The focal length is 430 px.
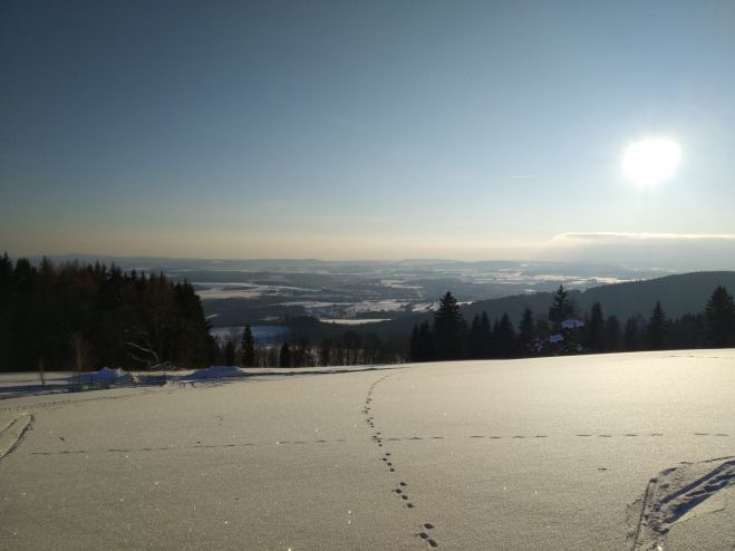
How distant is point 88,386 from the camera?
18.4 metres

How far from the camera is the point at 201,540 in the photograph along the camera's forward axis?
12.8 feet

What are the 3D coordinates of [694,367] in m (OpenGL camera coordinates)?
(9.86, -2.78, -12.91)

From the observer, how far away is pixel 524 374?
1410cm

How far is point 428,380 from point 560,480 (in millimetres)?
8896

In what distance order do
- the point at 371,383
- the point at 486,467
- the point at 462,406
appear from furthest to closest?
the point at 371,383
the point at 462,406
the point at 486,467

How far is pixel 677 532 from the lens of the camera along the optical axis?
3738 mm

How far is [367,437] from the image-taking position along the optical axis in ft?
22.7

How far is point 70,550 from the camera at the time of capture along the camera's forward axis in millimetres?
3777

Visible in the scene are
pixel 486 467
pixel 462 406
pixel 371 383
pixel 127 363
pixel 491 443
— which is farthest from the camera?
pixel 127 363

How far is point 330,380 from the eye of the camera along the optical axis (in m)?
15.1

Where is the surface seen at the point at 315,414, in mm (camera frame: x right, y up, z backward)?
(-1088, -2883, -8891)

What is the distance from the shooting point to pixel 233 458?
603 centimetres

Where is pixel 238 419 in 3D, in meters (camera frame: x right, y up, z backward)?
(-2.60, -2.90, -8.59)

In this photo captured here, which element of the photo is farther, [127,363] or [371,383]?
[127,363]

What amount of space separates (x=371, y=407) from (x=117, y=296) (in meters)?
38.9

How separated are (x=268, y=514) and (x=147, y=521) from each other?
119 cm

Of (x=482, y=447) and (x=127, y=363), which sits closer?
(x=482, y=447)

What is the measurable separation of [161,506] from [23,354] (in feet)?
129

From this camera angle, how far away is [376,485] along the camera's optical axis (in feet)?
16.3

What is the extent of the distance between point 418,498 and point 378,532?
31.8 inches

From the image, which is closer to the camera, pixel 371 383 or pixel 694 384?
pixel 694 384

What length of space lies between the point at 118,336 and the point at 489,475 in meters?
37.1
